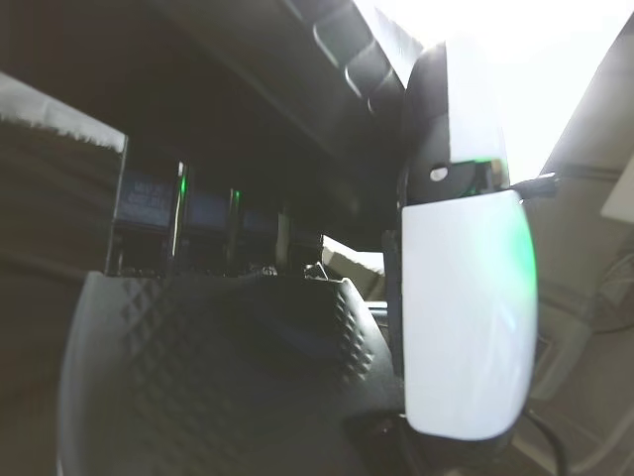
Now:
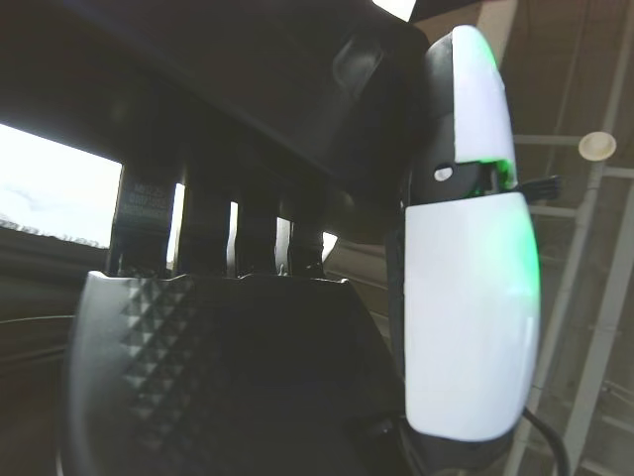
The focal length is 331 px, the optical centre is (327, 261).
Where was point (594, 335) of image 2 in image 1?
out of view
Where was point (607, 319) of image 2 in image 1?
out of view
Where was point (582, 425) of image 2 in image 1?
out of view
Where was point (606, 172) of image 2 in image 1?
out of view
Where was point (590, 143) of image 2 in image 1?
out of view
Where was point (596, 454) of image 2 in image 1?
out of view
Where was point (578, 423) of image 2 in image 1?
out of view
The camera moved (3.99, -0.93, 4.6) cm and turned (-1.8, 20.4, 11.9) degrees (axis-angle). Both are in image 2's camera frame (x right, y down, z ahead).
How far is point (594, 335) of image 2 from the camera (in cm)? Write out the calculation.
Same point in image 1: out of view, so can't triangulate
Depth by eye ≈ 179.2 cm
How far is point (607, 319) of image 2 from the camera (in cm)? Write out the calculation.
Same point in image 1: out of view, so can't triangulate
Depth by eye ≈ 178.0 cm
